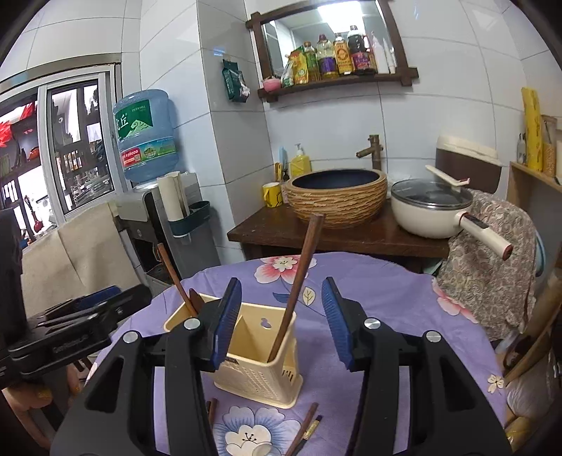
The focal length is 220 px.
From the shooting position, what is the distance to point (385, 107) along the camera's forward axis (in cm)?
77.9

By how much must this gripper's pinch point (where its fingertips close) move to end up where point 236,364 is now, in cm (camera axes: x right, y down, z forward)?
(-4.4, 9.9, 4.8)

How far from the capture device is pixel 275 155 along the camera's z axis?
1.13m

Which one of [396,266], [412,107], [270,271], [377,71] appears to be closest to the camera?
[396,266]

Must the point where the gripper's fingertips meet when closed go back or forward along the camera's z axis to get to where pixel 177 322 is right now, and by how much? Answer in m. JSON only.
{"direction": "forward", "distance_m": 0.094}

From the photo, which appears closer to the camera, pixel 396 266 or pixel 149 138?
pixel 396 266

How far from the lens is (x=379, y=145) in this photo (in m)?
0.81

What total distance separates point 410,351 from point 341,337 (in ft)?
0.10

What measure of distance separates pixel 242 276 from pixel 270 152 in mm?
791

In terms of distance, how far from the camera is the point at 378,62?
0.63 m

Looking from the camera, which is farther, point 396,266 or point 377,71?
point 377,71

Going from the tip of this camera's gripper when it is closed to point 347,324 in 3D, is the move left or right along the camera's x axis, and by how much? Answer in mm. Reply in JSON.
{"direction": "right", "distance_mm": 26}

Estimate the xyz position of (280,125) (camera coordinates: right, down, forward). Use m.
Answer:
(0.001, -0.528, 1.040)

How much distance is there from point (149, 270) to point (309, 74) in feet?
3.99

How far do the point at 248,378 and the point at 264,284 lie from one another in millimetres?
310

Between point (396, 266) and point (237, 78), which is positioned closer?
point (396, 266)

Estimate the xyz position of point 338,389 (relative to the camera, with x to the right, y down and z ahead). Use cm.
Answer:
(8.3, 23.2, 23.5)

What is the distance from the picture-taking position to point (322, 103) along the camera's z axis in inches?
35.41

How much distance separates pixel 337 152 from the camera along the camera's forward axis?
97.5 centimetres

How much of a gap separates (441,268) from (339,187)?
55.2cm

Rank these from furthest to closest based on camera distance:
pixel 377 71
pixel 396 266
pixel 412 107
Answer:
pixel 412 107 → pixel 377 71 → pixel 396 266

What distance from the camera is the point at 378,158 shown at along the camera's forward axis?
822 millimetres

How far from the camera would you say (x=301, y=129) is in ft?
3.29

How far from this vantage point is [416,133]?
2.507ft

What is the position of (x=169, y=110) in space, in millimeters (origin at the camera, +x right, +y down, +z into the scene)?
(-502, -521, 777)

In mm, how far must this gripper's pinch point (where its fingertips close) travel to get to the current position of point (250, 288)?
386

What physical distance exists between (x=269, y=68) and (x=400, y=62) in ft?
2.13
